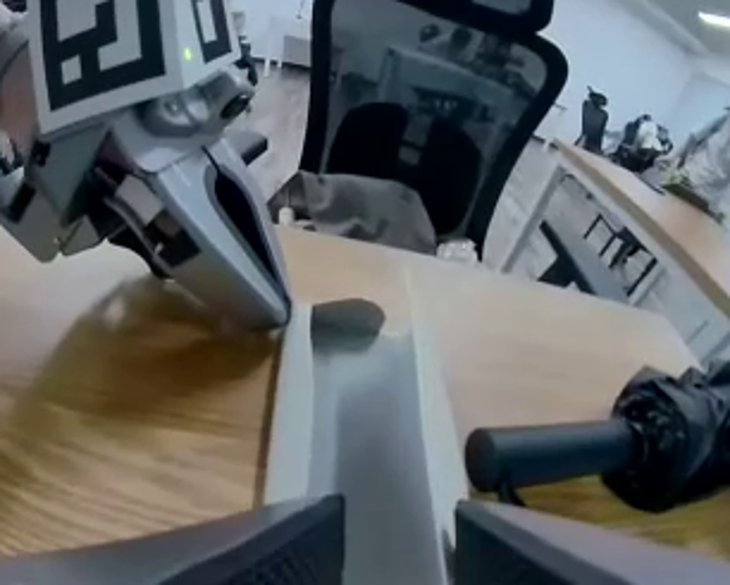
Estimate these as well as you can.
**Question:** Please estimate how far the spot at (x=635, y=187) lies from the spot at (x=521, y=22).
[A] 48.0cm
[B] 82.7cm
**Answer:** [B]

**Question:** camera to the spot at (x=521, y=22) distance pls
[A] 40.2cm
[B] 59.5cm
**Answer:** [B]

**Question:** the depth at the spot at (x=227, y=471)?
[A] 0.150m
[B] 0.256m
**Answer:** [A]

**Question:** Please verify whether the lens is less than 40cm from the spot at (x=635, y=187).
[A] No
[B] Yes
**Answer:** [A]

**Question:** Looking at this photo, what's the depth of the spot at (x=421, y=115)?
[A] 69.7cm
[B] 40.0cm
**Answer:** [A]

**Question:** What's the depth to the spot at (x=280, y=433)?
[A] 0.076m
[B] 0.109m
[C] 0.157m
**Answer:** [C]

